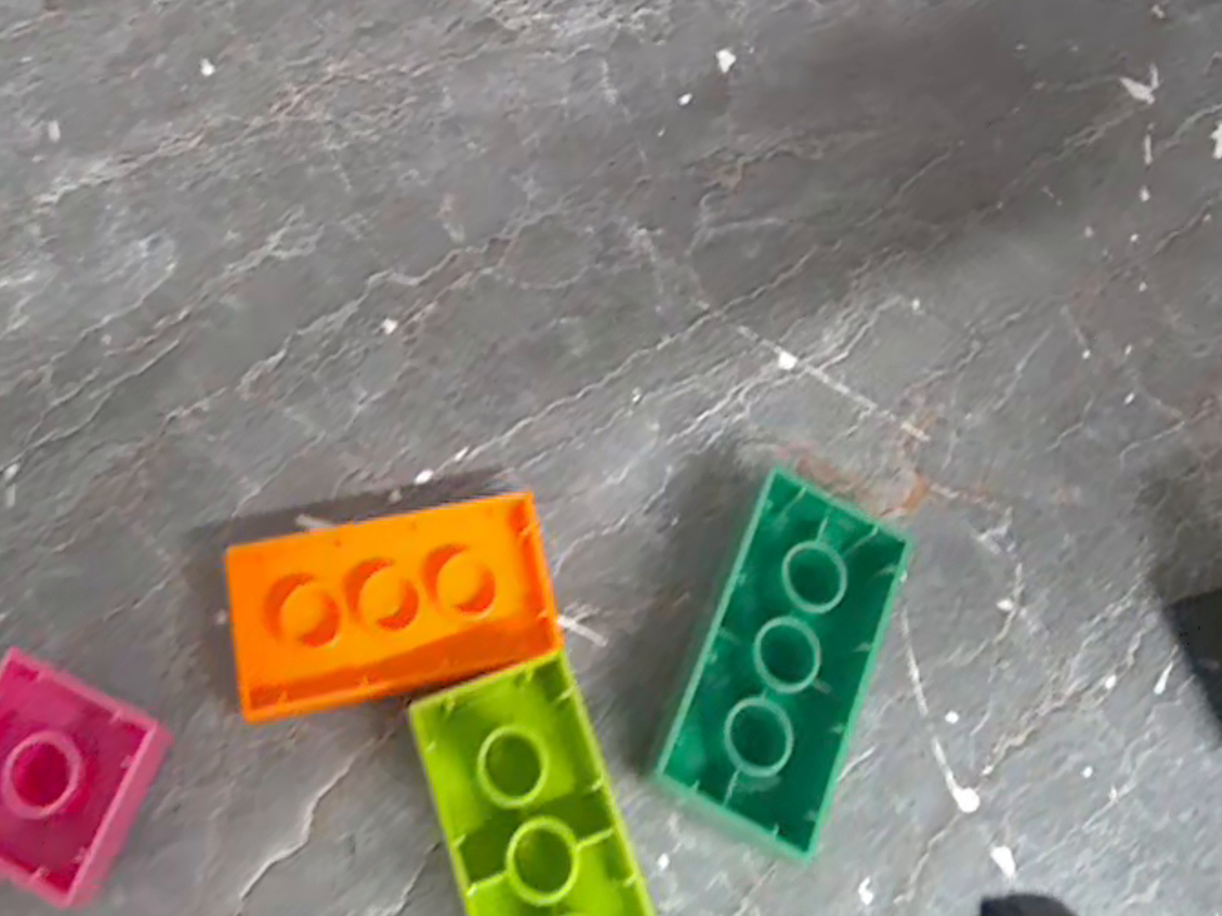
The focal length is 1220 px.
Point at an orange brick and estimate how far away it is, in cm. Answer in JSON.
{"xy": [416, 600], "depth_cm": 24.9}
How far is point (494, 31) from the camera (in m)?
0.31
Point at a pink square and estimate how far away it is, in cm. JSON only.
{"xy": [51, 767], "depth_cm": 22.7}
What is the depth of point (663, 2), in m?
0.32
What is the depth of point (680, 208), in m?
0.30
